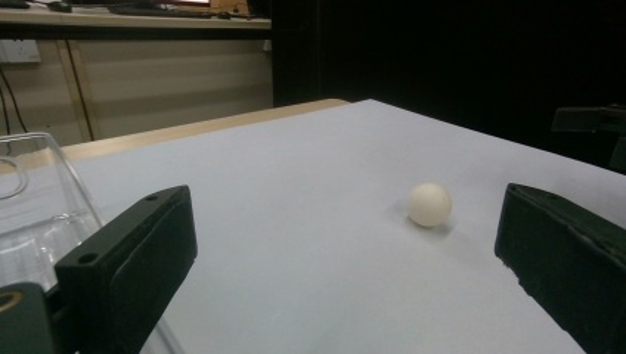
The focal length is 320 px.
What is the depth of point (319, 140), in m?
0.462
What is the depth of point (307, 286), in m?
0.225
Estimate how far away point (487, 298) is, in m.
0.229
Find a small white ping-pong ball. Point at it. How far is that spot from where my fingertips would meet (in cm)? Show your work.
Where the fingertips would meet: at (340, 198), depth ≈ 11.4 cm
Small white ping-pong ball: at (428, 198), depth ≈ 27.8 cm
Ahead = object depth - fingertip depth = 27.8 - 11.4 = 16.4 cm
Right of the fingertips ≈ 9.1 cm
Down from the fingertips ≈ 1.1 cm
Distance = √(ahead² + right² + down²) = √(16.4² + 9.1² + 1.1²) = 18.8 cm
